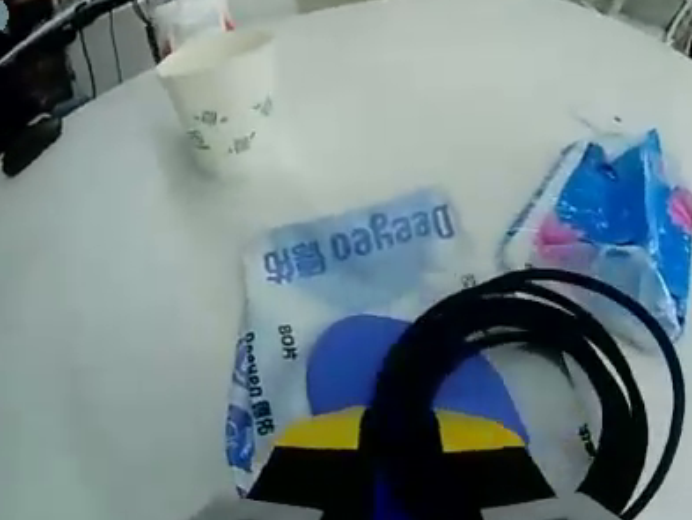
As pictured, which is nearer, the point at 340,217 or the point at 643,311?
the point at 643,311

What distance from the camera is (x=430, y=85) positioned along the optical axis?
29.8 centimetres

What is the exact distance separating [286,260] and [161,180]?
0.146 meters

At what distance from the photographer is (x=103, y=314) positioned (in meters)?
0.177

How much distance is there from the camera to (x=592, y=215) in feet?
0.558

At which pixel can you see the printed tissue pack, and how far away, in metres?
(356,251), 0.166 metres

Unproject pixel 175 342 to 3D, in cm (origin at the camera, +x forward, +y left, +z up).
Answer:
(16.3, 8.3, -3.9)

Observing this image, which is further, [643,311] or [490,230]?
[490,230]

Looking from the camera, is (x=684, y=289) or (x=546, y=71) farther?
(x=546, y=71)

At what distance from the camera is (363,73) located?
0.321 metres

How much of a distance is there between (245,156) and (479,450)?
0.654ft

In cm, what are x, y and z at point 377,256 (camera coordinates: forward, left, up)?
(16.5, -1.4, 0.2)

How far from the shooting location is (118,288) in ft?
0.613

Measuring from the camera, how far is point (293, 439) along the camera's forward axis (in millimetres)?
91

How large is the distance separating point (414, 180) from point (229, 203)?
0.372 ft

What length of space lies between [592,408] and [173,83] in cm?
25.3

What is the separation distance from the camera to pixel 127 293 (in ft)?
0.605

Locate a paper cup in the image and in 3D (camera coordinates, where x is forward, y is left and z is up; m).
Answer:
(229,101), at (0.185, 0.066, 0.086)

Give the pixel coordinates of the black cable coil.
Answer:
(532,298)

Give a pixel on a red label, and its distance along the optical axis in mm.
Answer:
(194, 16), 191 mm

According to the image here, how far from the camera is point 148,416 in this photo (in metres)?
0.140
